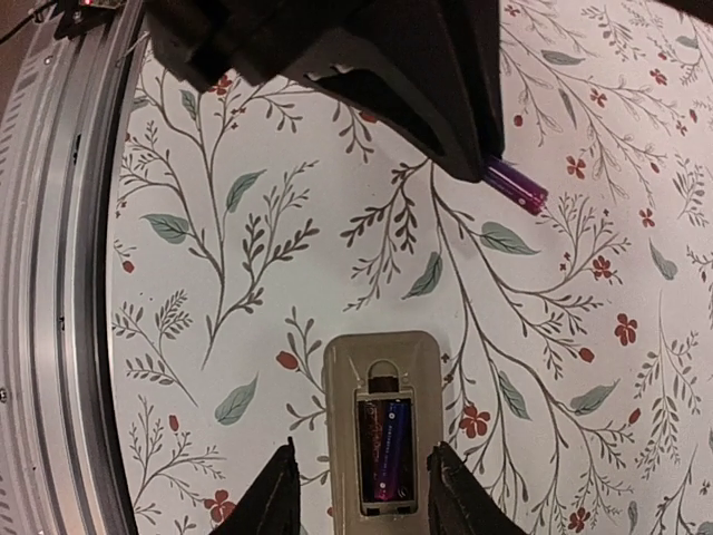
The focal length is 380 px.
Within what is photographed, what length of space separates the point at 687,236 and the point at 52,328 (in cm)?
39.4

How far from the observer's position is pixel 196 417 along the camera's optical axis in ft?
0.544

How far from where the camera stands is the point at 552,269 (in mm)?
174

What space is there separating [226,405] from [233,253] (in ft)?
0.244

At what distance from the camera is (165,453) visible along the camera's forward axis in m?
0.162

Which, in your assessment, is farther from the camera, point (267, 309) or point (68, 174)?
point (68, 174)

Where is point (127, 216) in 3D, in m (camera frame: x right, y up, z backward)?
(-0.132, 0.028, -0.190)

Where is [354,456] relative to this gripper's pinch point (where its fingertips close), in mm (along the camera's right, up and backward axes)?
(-3, -25, -47)

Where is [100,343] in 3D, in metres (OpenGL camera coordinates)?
(-0.144, -0.044, -0.176)

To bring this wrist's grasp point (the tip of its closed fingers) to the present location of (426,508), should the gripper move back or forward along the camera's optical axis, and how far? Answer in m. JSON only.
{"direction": "forward", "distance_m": 0.041}

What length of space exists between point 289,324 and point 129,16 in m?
0.292

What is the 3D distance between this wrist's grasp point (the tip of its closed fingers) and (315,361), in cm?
7.9

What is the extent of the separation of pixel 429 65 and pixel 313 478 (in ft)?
0.558

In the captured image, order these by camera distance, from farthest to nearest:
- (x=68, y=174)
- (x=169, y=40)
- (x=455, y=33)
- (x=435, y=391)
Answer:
(x=68, y=174) > (x=435, y=391) > (x=455, y=33) > (x=169, y=40)

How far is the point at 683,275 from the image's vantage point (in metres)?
0.169

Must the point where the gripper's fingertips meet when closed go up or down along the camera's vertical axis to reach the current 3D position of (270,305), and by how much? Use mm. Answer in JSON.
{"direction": "up", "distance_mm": 33}

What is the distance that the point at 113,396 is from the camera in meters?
0.171

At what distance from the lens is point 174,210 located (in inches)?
7.45

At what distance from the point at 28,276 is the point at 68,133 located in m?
0.106

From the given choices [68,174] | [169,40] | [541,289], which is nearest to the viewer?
[169,40]

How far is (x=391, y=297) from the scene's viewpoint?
0.175 meters

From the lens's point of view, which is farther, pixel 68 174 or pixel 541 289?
pixel 68 174

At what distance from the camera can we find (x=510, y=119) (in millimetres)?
192

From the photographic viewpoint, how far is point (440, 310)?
172 millimetres

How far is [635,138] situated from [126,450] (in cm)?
35.2

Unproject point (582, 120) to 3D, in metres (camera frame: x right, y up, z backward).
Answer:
(0.135, 0.087, -0.191)

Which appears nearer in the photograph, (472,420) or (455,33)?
(455,33)
